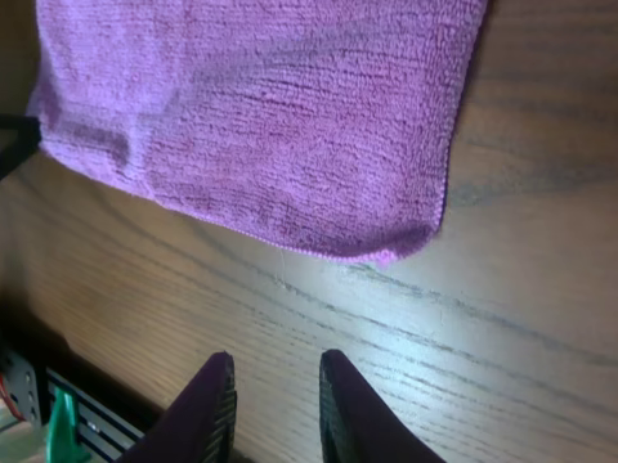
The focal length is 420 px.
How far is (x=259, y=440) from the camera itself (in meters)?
0.251

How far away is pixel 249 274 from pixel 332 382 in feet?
0.504

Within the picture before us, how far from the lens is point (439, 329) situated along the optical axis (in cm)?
18.1

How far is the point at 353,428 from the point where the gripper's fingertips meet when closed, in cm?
3.6

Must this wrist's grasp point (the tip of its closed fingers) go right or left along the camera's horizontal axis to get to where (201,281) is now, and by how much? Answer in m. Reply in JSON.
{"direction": "left", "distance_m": 0.056}

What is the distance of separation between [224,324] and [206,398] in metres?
0.180

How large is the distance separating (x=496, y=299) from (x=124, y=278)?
0.770ft

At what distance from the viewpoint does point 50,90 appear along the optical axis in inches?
10.86

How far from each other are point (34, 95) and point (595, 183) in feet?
1.100

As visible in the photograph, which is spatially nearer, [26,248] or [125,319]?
[125,319]

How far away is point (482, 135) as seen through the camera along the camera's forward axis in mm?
158

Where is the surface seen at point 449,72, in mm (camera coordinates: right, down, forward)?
(50, -57, 153)

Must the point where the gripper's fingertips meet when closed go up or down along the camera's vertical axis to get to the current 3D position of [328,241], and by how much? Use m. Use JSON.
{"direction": "up", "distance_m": 0.030}

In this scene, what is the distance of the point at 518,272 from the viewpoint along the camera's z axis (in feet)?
0.530

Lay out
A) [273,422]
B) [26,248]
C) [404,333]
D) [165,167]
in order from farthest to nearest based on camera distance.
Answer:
1. [26,248]
2. [273,422]
3. [165,167]
4. [404,333]

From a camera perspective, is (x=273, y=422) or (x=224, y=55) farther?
(x=273, y=422)

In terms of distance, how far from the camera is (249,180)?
0.695ft

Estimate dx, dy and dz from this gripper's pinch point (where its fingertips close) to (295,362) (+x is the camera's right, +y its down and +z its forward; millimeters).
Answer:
(1, 35, 130)

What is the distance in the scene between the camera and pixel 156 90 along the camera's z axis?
23.3 centimetres

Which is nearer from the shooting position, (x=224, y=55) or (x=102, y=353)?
(x=224, y=55)

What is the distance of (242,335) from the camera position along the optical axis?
23.9cm

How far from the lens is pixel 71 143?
25.9 cm

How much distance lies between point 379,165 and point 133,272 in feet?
0.624

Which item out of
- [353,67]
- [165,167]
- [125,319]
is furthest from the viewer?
[125,319]

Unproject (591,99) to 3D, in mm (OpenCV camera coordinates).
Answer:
(89, -42, 140)

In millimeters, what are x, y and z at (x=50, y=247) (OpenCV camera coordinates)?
(-215, 13, 328)

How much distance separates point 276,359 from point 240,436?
7.0 centimetres
